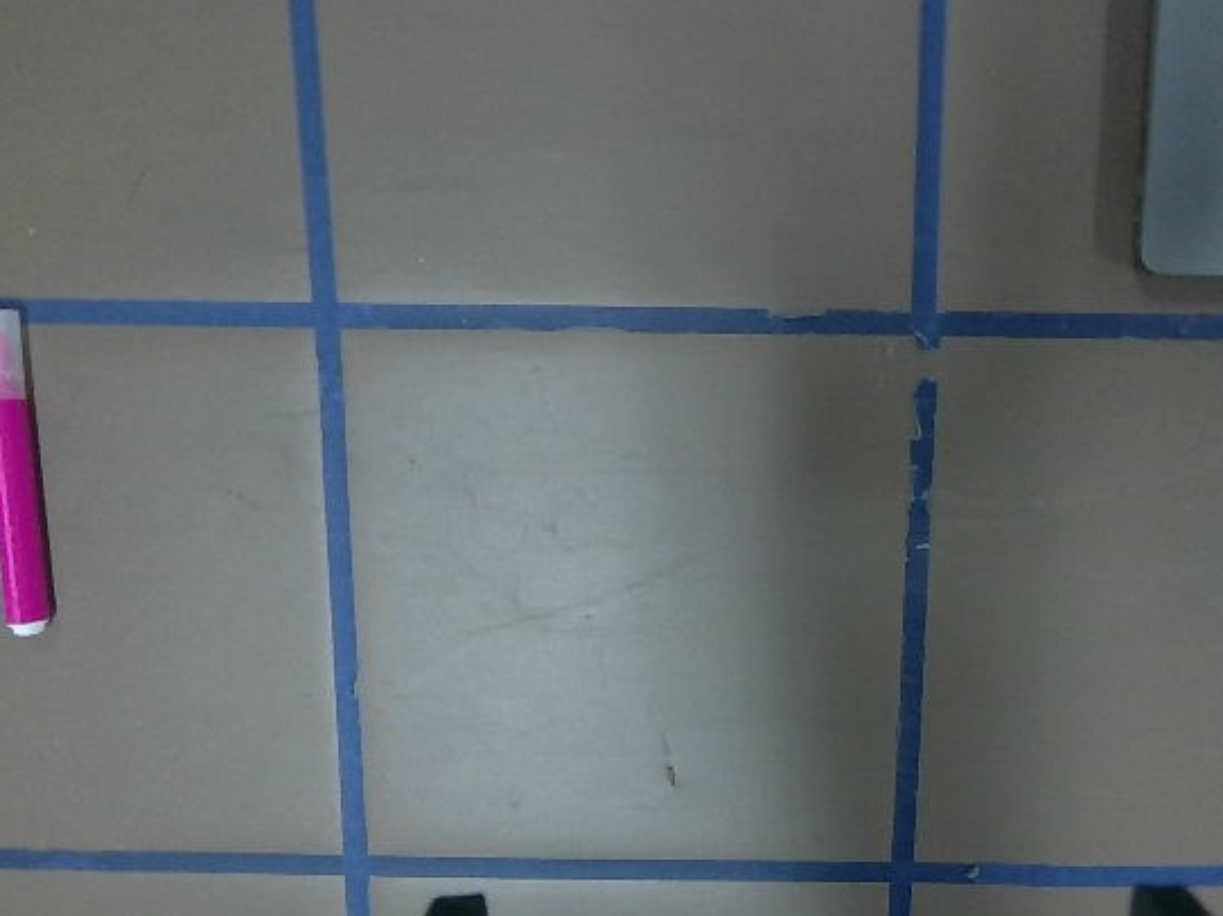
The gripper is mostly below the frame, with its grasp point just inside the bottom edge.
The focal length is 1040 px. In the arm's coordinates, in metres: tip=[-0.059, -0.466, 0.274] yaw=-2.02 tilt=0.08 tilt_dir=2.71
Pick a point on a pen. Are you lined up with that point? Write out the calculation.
Pen: at (16, 463)
Going straight down, the gripper lands at: (749, 547)
Gap right in the image: about -0.297 m
Gap up in the image: about 0.040 m
Image right, in the arm's axes = (cos(yaw), sin(yaw)) = (cos(-2.02), sin(-2.02)) = (-0.434, -0.901)
Image up, in the arm's axes = (-sin(yaw), cos(yaw)) = (0.901, -0.434)
Move = gap right * image right + gap up * image up = -0.297 * (-0.434, -0.901) + 0.040 * (0.901, -0.434) = (0.165, 0.250) m
Target = tip + move = (-0.059, -0.466) + (0.165, 0.250) = (0.106, -0.216) m
Length of the move = sqrt(0.165^2 + 0.250^2) = 0.300 m
Lined up (within 0.02 m)? 0.300 >= 0.02, so no
